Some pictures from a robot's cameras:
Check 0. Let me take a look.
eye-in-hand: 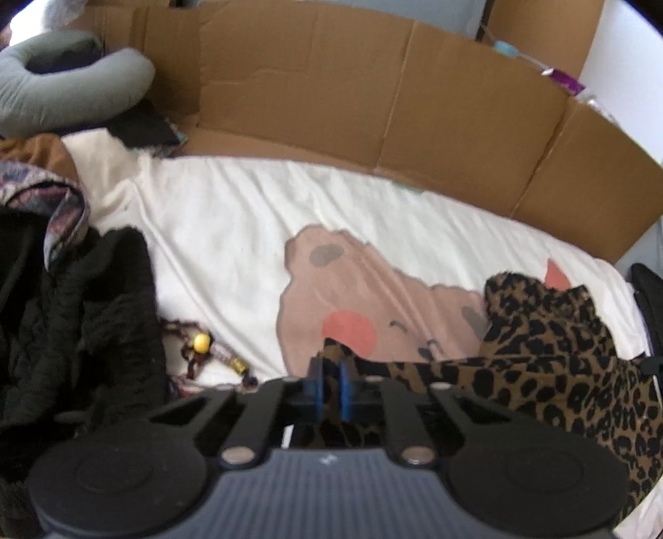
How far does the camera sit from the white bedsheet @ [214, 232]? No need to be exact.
23 centimeters
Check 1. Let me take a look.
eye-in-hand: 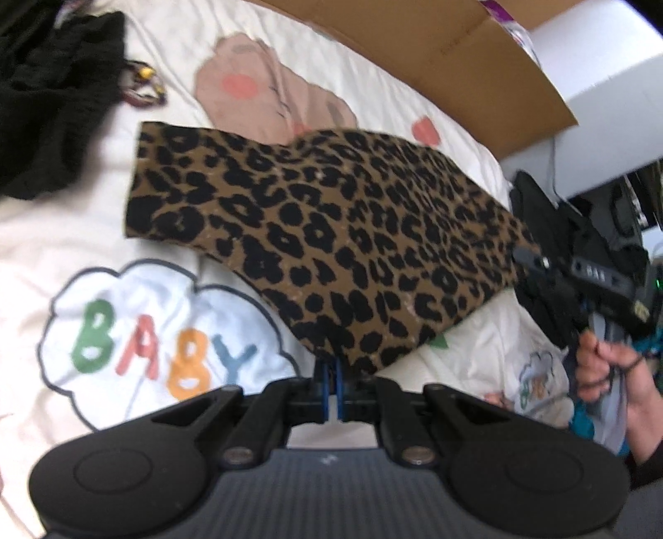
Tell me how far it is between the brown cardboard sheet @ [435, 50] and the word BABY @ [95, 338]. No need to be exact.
55 centimeters
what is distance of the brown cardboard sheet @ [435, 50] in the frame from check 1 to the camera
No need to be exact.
35 centimeters
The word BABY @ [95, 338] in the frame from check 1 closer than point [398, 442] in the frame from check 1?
No
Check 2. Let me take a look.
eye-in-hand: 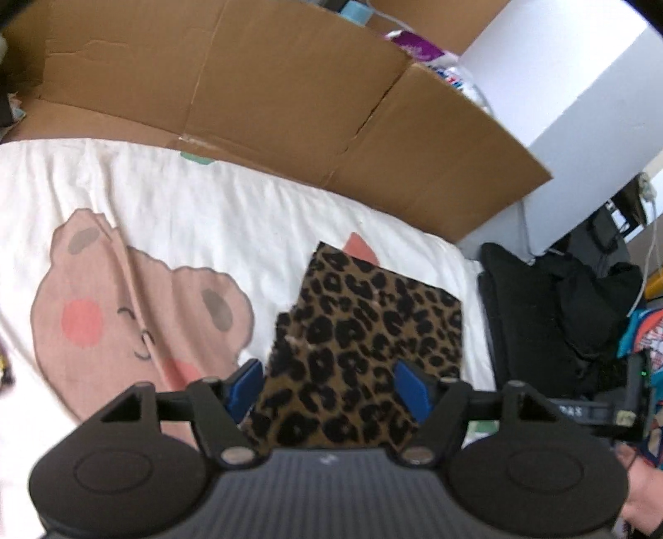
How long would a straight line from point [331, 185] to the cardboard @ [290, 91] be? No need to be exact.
14 centimeters
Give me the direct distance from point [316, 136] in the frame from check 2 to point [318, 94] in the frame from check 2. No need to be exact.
5 centimeters
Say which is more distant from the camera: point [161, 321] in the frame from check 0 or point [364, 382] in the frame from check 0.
Point [161, 321] in the frame from check 0
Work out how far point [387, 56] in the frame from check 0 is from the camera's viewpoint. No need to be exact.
26 centimeters
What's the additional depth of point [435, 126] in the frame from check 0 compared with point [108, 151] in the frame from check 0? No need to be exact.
10 centimeters
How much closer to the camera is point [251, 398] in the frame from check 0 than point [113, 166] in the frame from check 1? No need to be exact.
8 centimeters
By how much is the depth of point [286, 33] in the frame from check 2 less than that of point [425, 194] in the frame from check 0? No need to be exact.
13 centimeters
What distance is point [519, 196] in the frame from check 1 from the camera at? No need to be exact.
46 centimeters
